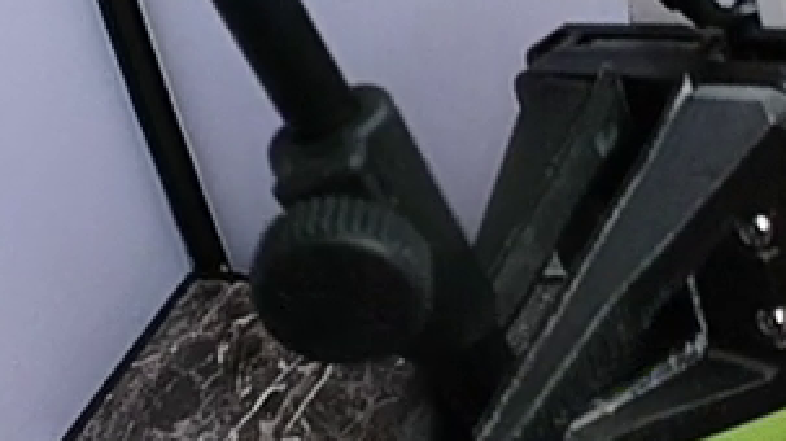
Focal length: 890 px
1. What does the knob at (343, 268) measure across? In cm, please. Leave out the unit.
2.1
